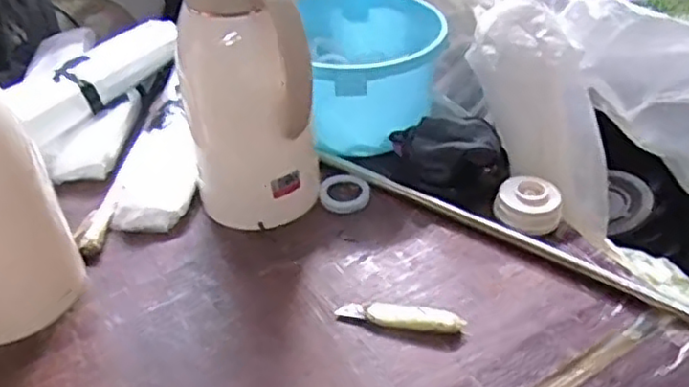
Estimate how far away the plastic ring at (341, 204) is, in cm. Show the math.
Edges: (319, 194), (370, 194)
Real size across the line of sight ≈ 5.8 cm
Size in the image = 370 − 319 = 51 px
Focal length ≈ 680 px
Distance from the camera = focal length × real size ÷ size in the image = 680 × 5.8 ÷ 51 = 77.3 cm
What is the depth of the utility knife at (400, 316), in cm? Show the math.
Edges: (335, 310), (467, 323)
Real size across the line of sight ≈ 11.9 cm
Size in the image = √((467 − 335)² + (323 − 310)²) = 133 px
Distance from the camera = focal length × real size ÷ size in the image = 680 × 11.9 ÷ 133 = 60.8 cm
